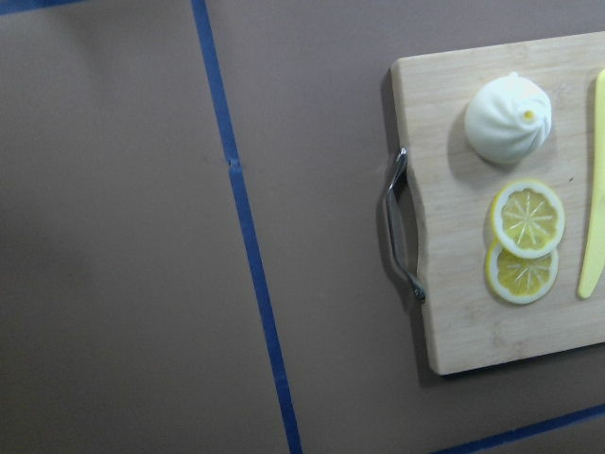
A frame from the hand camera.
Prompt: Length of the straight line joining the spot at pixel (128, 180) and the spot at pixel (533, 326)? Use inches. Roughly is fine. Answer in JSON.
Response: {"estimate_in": 13}

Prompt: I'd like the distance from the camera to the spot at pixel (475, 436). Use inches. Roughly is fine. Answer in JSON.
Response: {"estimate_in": 14}

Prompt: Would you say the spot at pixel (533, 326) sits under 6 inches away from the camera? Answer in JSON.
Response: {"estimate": false}

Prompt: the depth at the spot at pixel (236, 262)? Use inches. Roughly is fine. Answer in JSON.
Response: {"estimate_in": 13}

